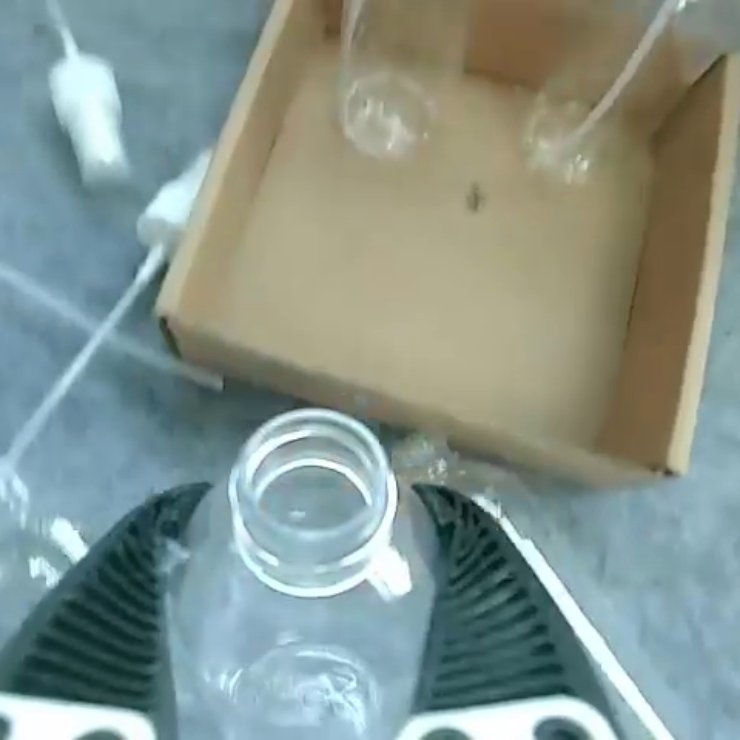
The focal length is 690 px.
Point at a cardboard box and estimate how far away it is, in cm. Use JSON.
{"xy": [531, 327], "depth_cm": 24.3}
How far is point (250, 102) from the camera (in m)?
0.215
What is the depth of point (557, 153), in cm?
26.4
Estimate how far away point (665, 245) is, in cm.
23.7
